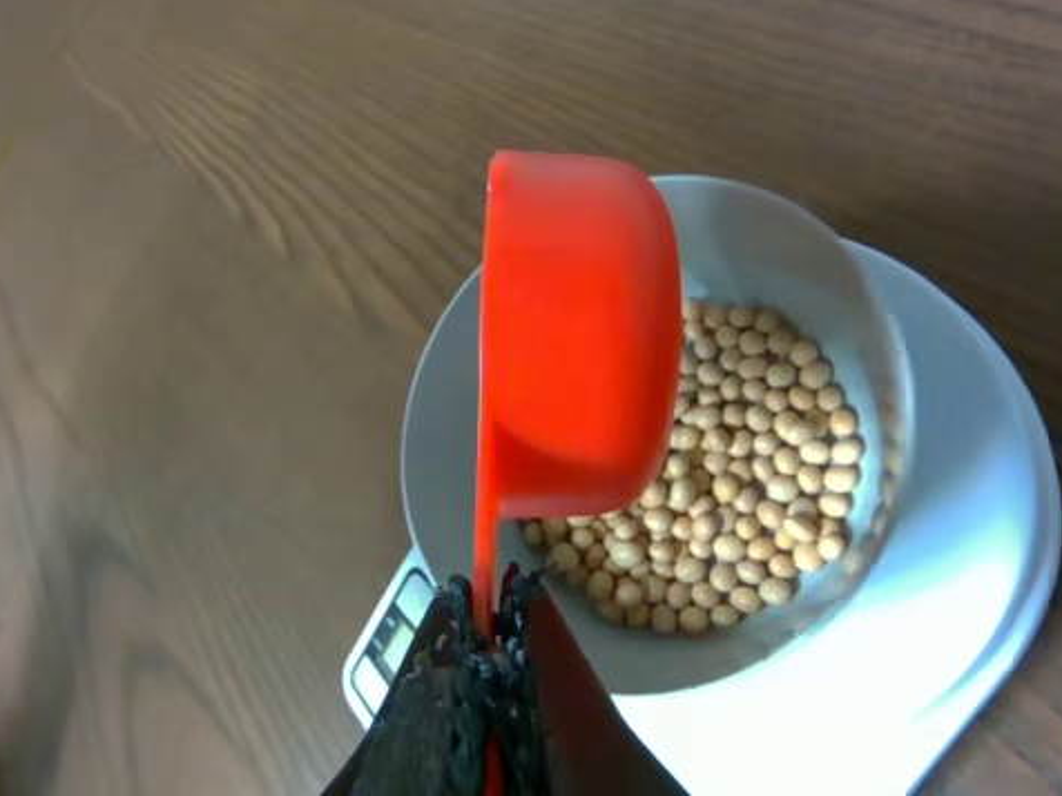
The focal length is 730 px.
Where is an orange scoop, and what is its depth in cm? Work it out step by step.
Pixel: (578, 328)
Endpoints: (480, 390), (674, 396)
Apparent size = √((674 − 480)² + (396 − 390)²) = 194 px
True size ≈ 2.7 cm
Distance = focal length × true size / apparent size = 730 × 2.7 / 194 = 10.2 cm
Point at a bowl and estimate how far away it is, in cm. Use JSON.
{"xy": [813, 226], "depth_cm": 14.4}
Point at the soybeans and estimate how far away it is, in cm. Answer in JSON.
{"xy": [746, 484], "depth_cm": 17.4}
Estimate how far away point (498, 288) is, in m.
0.094
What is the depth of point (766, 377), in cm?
18.0
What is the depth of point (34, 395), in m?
0.524
